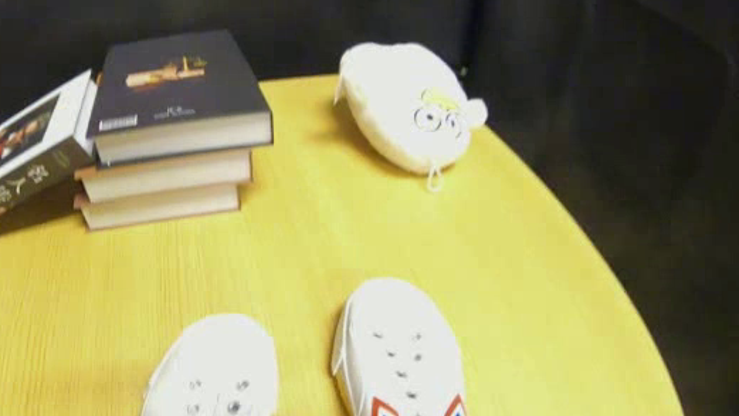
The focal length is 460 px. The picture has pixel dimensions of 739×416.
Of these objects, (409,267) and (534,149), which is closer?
(409,267)

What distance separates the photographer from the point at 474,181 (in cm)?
57.7

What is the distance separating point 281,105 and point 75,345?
19.15 inches

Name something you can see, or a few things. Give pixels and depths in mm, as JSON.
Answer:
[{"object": "counter", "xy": [529, 314], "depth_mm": 423}, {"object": "white plush", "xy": [409, 104], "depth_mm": 519}]

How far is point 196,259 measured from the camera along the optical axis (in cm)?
41.1

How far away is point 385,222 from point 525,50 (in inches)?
26.71

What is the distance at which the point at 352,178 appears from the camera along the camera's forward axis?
1.786ft

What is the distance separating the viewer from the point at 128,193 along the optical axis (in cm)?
40.7

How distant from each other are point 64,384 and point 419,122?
0.463 metres

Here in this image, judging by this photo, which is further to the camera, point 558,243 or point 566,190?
point 566,190

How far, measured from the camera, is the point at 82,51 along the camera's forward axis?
639mm

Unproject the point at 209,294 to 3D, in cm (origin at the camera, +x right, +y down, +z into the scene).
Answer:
(-13.8, 8.6, 38.0)

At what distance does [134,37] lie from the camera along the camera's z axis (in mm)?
672

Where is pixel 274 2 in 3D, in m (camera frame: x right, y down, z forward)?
(-0.128, -0.423, 0.753)

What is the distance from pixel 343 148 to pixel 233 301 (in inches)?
11.49

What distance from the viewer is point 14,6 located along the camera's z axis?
524 millimetres

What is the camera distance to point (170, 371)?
0.844 feet

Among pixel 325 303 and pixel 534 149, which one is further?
pixel 534 149
